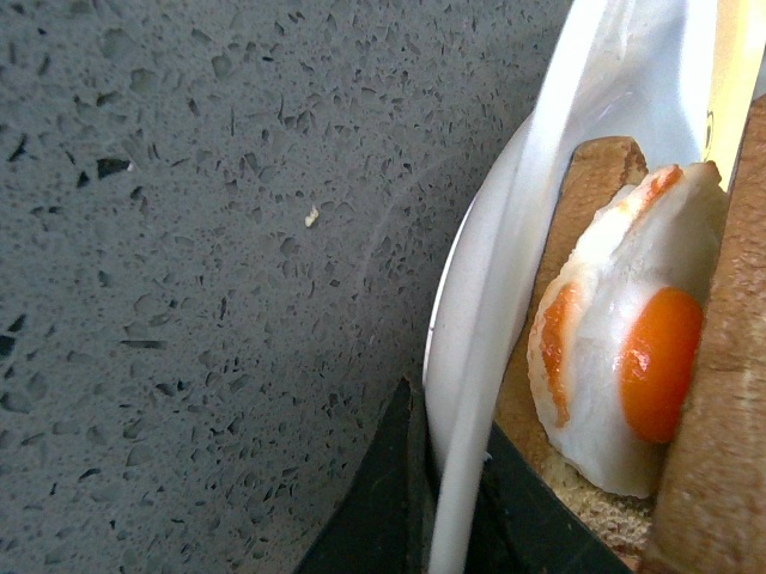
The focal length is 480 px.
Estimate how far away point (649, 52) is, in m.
0.123
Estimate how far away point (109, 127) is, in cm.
6.4
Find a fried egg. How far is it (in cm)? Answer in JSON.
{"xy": [615, 331], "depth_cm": 9.7}
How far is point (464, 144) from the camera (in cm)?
11.7
